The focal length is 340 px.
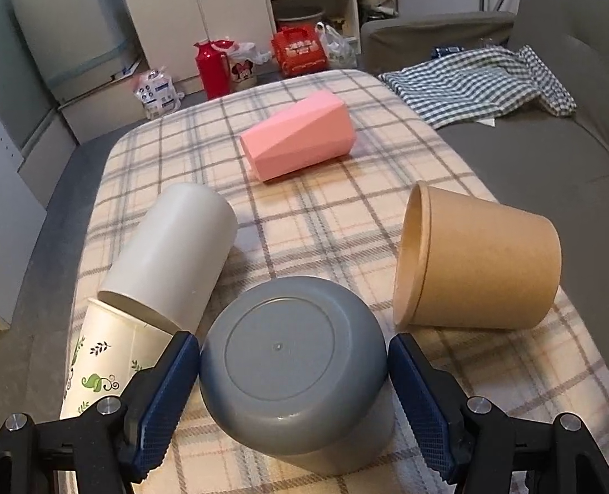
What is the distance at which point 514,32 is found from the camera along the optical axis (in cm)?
79.4

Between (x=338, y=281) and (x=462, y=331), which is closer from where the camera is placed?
(x=462, y=331)

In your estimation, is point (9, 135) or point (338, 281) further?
point (9, 135)

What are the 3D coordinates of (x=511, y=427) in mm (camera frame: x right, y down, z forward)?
(50, 43, 62)

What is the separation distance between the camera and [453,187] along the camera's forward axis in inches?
11.42

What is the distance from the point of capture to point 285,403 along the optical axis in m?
0.088

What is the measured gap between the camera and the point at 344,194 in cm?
30.1

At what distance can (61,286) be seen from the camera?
3.160 ft

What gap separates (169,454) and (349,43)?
196.9 cm

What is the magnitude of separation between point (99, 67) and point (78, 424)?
1.914 meters

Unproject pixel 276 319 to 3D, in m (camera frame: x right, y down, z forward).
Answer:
(-0.009, 0.023, 0.109)

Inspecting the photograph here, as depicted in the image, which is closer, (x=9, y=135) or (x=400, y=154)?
(x=400, y=154)

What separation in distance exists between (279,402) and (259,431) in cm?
1.1

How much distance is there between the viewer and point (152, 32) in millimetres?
1388

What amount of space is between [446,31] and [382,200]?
0.908 meters

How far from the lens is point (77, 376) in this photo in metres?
0.152

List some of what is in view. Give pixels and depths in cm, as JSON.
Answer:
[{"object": "pink faceted cup", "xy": [300, 137], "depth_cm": 29.1}, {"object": "leaf-printed paper cup", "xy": [106, 370], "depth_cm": 15.4}, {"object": "white cup", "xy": [173, 253], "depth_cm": 20.1}, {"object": "grey plastic cup", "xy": [295, 364], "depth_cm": 9.6}, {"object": "brown paper cup", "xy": [473, 259], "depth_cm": 15.6}]

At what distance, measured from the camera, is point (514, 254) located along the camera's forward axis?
0.155m
